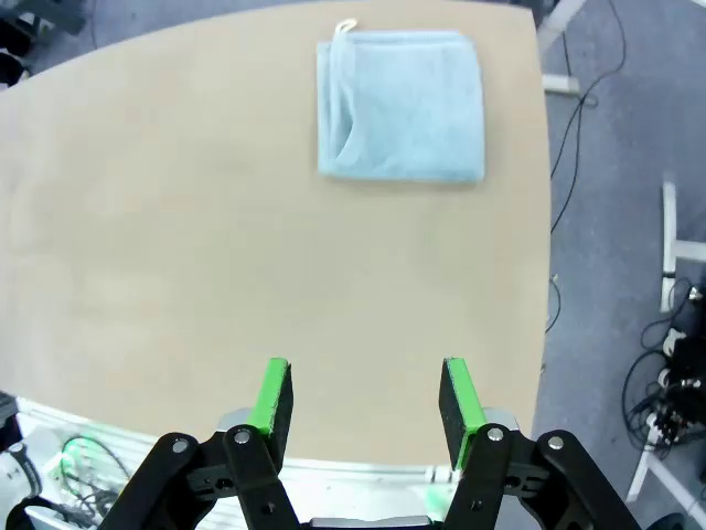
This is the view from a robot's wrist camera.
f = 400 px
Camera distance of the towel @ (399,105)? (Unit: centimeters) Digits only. 40.1
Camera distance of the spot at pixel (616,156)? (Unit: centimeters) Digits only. 119.5
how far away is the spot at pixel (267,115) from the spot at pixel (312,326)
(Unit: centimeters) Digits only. 25.8
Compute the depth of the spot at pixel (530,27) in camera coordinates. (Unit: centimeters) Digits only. 40.0
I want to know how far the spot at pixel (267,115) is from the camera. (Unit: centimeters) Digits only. 44.5
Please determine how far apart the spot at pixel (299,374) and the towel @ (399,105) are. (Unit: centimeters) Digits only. 33.5
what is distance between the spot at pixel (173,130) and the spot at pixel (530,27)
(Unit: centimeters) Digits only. 47.4
